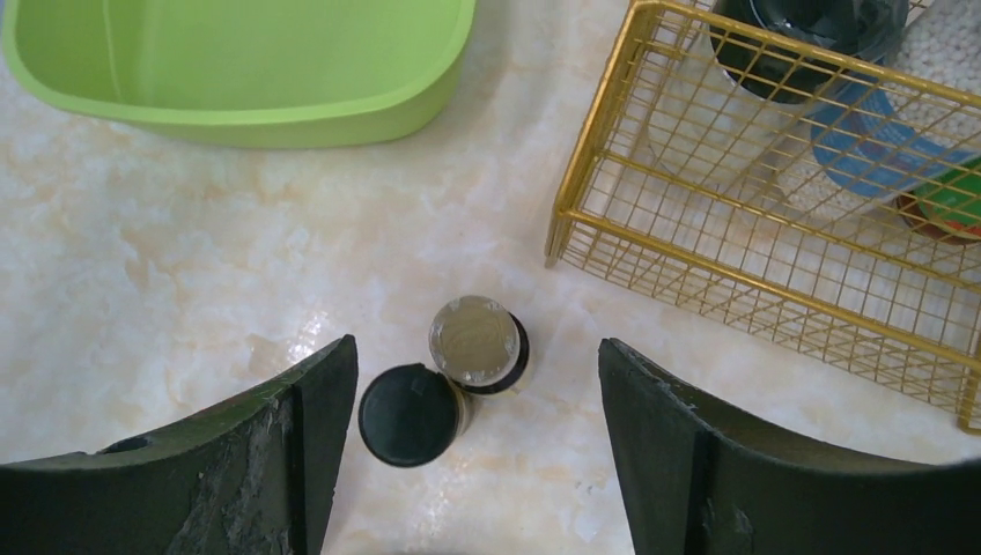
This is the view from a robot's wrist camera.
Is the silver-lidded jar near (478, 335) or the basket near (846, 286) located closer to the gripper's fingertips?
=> silver-lidded jar
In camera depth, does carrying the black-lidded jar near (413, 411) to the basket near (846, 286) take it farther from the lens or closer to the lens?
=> farther
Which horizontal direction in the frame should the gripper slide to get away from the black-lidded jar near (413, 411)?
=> right
